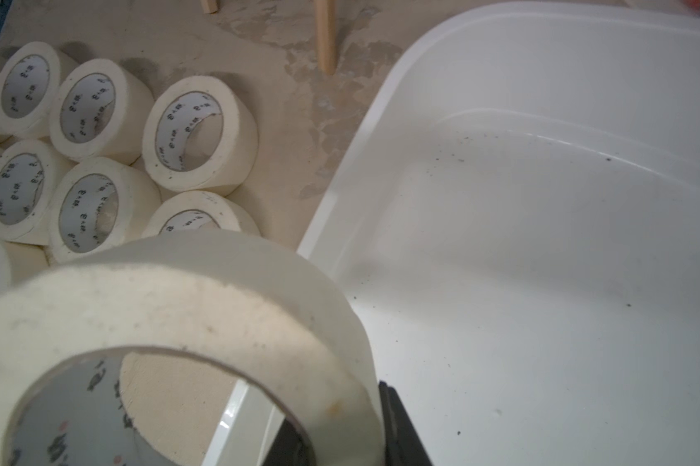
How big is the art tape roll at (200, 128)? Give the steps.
Actual span ~ 12.2 cm
Edges: (144, 129), (257, 139)
Apparent span = sqrt((257 - 144)**2 + (139 - 129)**2) = 113 px
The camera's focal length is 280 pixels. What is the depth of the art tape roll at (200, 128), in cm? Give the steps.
Depth = focal length * actual span / apparent span = 280 * 12.2 / 113 = 30.2 cm
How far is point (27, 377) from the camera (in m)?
0.07
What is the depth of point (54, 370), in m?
0.07
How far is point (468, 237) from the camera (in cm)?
24.3
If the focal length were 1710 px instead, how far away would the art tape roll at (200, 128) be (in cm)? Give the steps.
Depth = focal length * actual span / apparent span = 1710 * 12.2 / 113 = 184.6 cm
